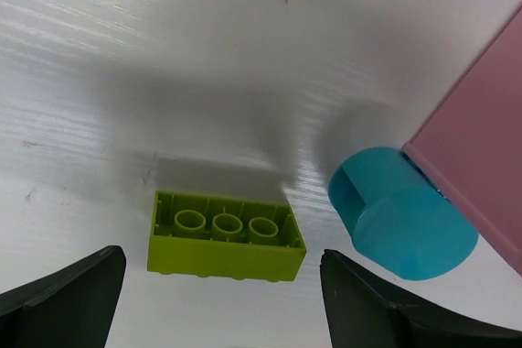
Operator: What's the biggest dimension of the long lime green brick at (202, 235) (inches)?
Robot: close to 2.5 in
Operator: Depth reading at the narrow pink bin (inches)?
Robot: Around 5.0 in.
